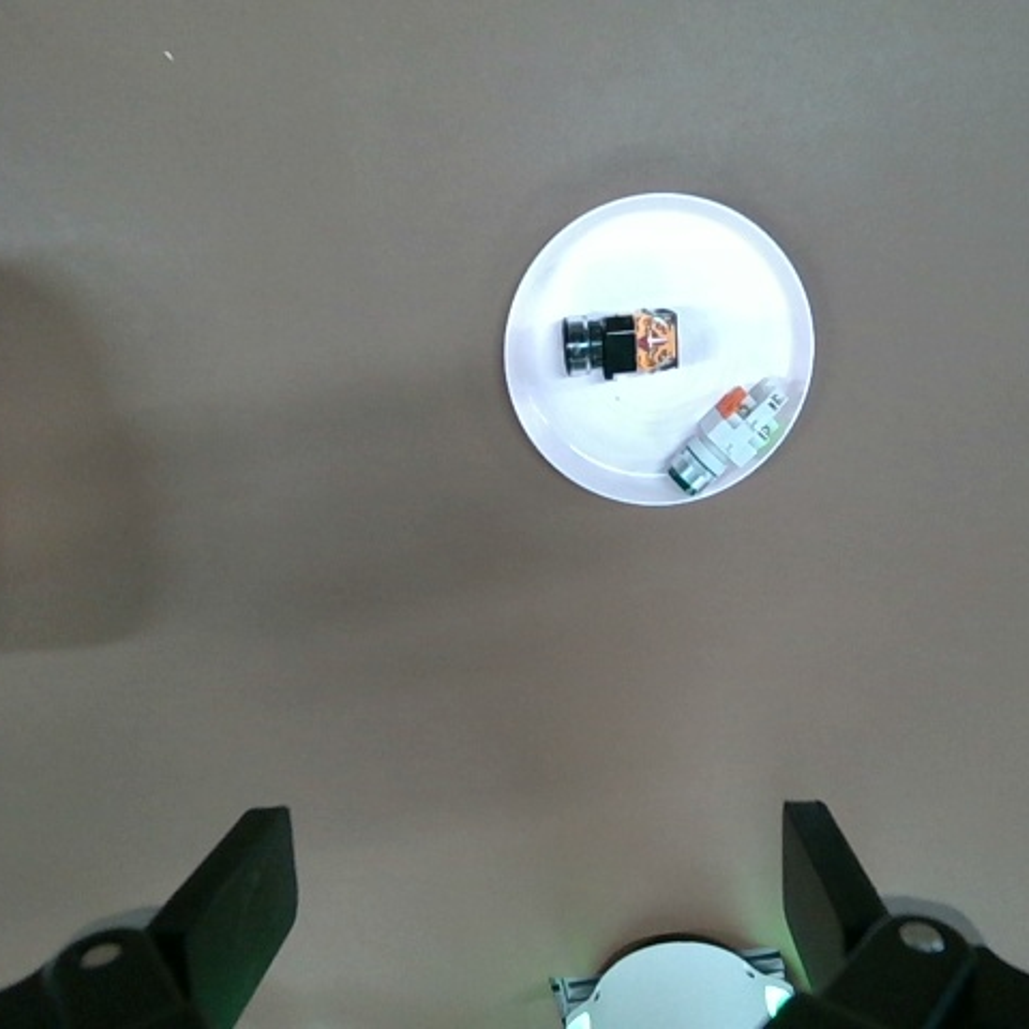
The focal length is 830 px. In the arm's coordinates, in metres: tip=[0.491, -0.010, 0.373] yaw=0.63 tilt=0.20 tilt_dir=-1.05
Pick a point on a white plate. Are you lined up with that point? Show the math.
White plate: at (676, 251)
Where the gripper would land: (582, 424)
Gap right in the picture ≈ 0.057 m
Gap up in the picture ≈ 0.103 m
Picture right, in the arm's axes = (cos(yaw), sin(yaw)) = (cos(0.63), sin(0.63)) = (0.808, 0.589)
Picture up, in the arm's axes = (-sin(yaw), cos(yaw)) = (-0.589, 0.808)
Move = gap right × picture right + gap up × picture up = 0.057 × (0.808, 0.589) + 0.103 × (-0.589, 0.808) = (-0.015, 0.117) m
New position = tip + move = (0.491, -0.010) + (-0.015, 0.117) = (0.476, 0.107) m
Length of the move = √((-0.015)² + 0.117²) = 0.118 m
Lined up (within 0.02 m)? 0.118 ≥ 0.02, so no
